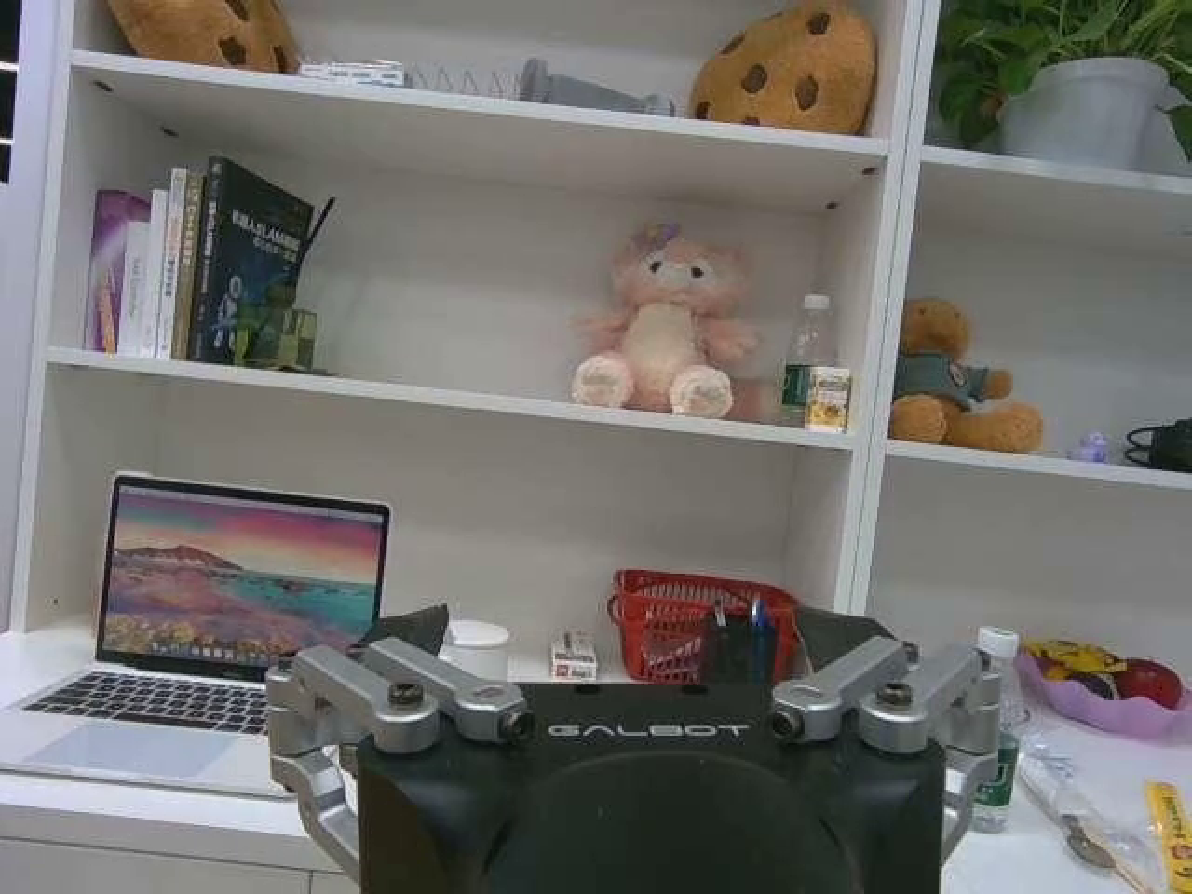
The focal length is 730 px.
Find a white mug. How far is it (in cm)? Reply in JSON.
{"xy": [474, 643], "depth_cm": 72.4}
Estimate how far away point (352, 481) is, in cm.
110.0
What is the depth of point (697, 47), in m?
1.069
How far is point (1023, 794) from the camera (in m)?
0.727
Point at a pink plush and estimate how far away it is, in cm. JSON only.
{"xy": [660, 349], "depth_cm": 95.1}
